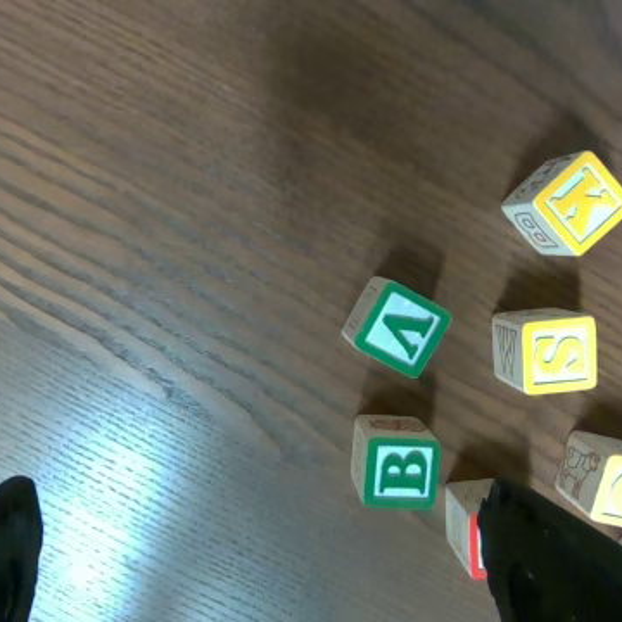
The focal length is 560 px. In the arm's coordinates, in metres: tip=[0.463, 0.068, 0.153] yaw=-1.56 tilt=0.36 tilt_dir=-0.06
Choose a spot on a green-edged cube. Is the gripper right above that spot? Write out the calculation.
Green-edged cube: at (396, 325)
Where the gripper would land: (244, 353)
Offset right in the picture: about 0.060 m
Offset up in the picture: about 0.016 m
Picture right, in the arm's axes = (cos(yaw), sin(yaw)) = (cos(-1.56), sin(-1.56)) = (0.011, -1.000)
Picture up, in the arm's axes = (-sin(yaw), cos(yaw)) = (1.000, 0.011)
Move = offset right * picture right + offset up * picture up = 0.060 * (0.011, -1.000) + 0.016 * (1.000, 0.011) = (0.017, -0.060) m
Target = tip + move = (0.463, 0.068) + (0.017, -0.060) = (0.480, 0.008) m
Distance to move = sqrt(0.017^2 + (-0.060)^2) = 0.062 m
Lined up (within 0.02 m)? 0.062 >= 0.02, so no
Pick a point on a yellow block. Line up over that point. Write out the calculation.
Yellow block: at (584, 201)
Where the gripper would land: (244, 353)
Offset right in the picture: about 0.132 m
Offset up in the picture: about 0.067 m
Picture right, in the arm's axes = (cos(yaw), sin(yaw)) = (cos(-1.56), sin(-1.56)) = (0.011, -1.000)
Picture up, in the arm's axes = (-sin(yaw), cos(yaw)) = (1.000, 0.011)
Move = offset right * picture right + offset up * picture up = 0.132 * (0.011, -1.000) + 0.067 * (1.000, 0.011) = (0.068, -0.131) m
Target = tip + move = (0.463, 0.068) + (0.068, -0.131) = (0.531, -0.063) m
Distance to move = sqrt(0.068^2 + (-0.131)^2) = 0.148 m
Lined up to begin with (within 0.02 m)? 0.148 >= 0.02, so no
